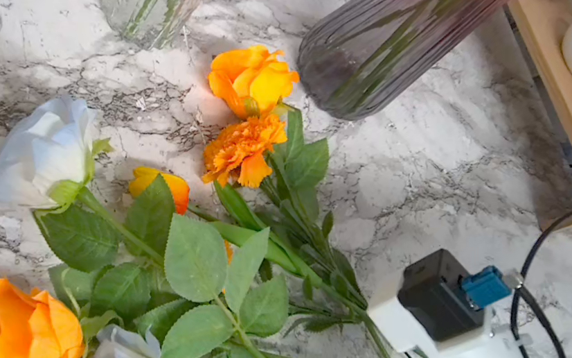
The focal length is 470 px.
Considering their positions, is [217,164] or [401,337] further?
[217,164]

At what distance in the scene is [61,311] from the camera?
24.0cm

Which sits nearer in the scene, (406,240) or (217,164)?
(217,164)

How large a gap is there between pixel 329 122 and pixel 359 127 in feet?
0.134

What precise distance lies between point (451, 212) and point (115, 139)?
0.379 metres

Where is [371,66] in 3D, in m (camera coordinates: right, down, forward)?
(0.067, -0.091, 0.435)

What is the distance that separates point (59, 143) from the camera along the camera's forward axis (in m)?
0.231

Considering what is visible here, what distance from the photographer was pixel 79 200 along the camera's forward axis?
10.40 inches

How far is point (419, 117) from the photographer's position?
59.3cm

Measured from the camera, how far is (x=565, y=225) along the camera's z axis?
0.661 metres

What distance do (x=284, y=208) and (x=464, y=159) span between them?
314 mm

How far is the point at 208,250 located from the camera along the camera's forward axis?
27.3 cm

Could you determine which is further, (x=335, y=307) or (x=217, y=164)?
(x=335, y=307)

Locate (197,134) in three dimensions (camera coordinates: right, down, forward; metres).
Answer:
(-0.074, -0.034, 0.386)

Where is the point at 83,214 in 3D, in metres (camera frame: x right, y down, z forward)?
(-0.123, 0.021, 0.267)

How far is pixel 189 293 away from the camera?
0.863ft

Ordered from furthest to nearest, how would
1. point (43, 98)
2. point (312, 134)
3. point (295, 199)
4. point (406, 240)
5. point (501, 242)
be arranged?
1. point (501, 242)
2. point (406, 240)
3. point (312, 134)
4. point (295, 199)
5. point (43, 98)

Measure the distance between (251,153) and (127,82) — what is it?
11.3 centimetres

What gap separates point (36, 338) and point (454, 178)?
489 mm

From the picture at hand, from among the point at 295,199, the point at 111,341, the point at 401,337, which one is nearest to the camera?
the point at 111,341

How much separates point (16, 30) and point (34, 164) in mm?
145

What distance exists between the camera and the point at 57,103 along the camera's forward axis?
0.240 metres

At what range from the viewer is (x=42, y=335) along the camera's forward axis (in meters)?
0.225
